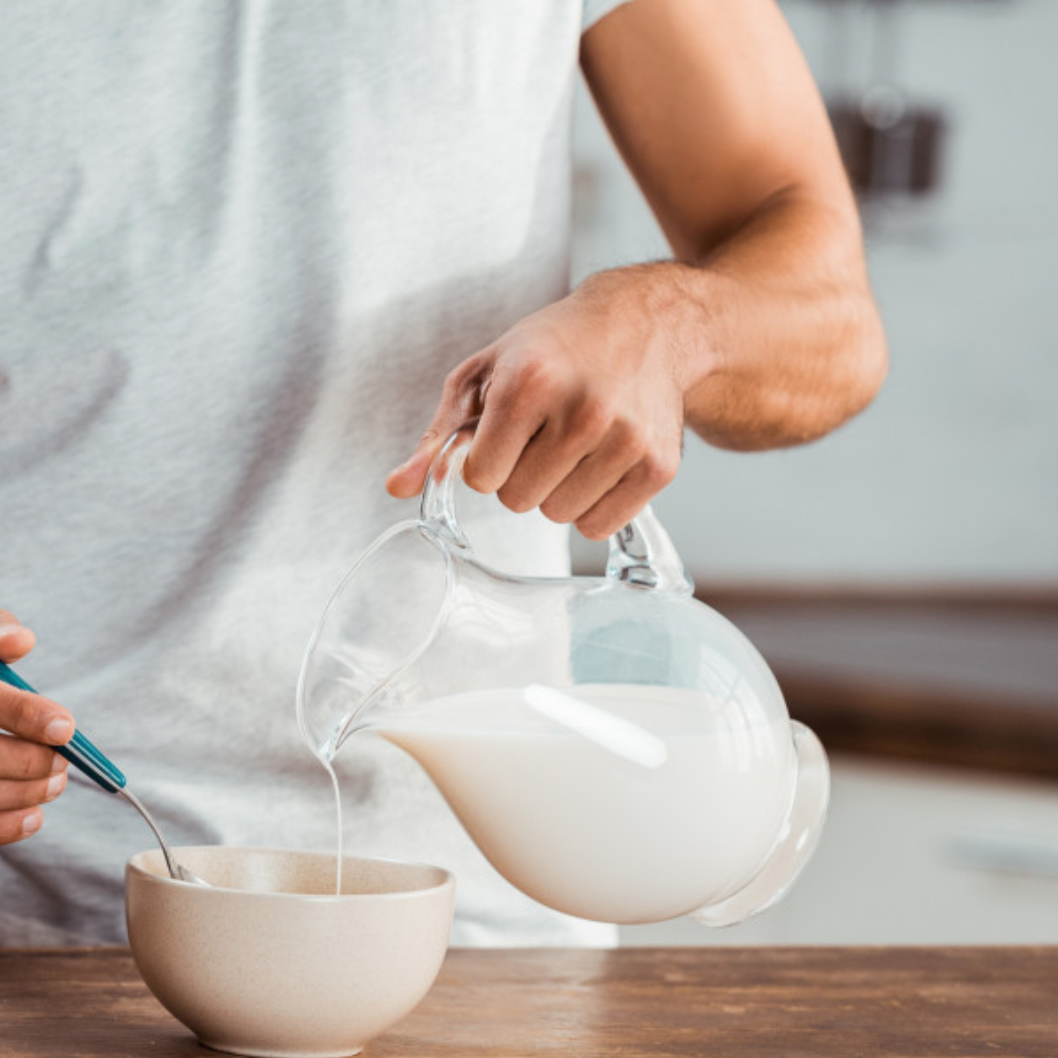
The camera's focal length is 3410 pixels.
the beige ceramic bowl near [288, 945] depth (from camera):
138.4 cm
